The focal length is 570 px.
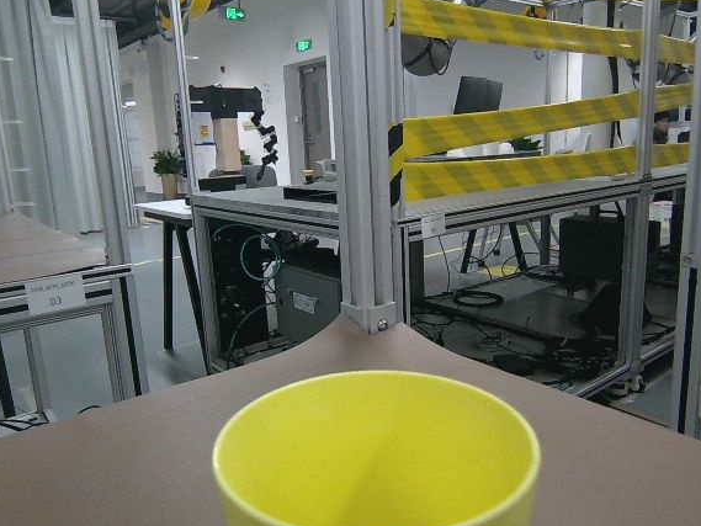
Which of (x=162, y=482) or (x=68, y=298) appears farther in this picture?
(x=68, y=298)

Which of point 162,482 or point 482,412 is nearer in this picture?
point 482,412

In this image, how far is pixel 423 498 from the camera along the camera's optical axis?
0.176m

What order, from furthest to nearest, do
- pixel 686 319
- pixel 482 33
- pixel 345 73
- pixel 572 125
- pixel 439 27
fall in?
pixel 572 125 → pixel 482 33 → pixel 439 27 → pixel 686 319 → pixel 345 73

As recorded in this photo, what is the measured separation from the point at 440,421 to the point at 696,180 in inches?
32.43

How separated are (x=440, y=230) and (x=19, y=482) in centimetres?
120.5

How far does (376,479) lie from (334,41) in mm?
345

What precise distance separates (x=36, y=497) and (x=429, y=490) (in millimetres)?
211

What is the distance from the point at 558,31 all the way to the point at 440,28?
483 millimetres

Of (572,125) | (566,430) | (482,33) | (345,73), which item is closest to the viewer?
(566,430)

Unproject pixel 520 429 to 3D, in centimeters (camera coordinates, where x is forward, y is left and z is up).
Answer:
(14.5, -4.3, -4.2)

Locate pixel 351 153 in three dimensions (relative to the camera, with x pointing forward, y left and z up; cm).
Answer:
(43.8, -0.1, 8.4)

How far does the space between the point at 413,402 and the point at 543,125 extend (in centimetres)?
163.5

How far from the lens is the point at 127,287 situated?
963mm

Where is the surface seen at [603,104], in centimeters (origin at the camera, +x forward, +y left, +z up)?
(182.7, -80.5, 50.7)

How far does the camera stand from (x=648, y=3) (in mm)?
1851

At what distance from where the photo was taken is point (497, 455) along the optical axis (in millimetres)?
154

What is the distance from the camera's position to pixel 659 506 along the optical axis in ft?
0.814

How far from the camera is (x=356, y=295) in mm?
459

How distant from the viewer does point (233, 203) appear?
6.534 feet

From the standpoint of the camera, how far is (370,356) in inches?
16.50

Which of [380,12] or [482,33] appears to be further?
[482,33]

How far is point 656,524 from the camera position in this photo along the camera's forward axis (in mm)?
238
